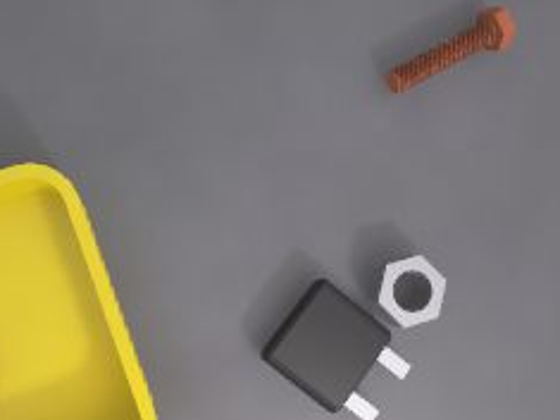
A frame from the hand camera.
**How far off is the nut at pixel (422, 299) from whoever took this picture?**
about 26 centimetres

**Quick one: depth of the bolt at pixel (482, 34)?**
about 27 centimetres

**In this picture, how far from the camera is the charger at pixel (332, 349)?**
about 24 centimetres

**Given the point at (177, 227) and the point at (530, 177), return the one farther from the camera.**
the point at (530, 177)

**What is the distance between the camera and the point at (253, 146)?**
about 26 centimetres

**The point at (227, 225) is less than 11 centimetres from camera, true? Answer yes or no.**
no

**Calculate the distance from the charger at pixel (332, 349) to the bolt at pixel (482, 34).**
about 14 centimetres

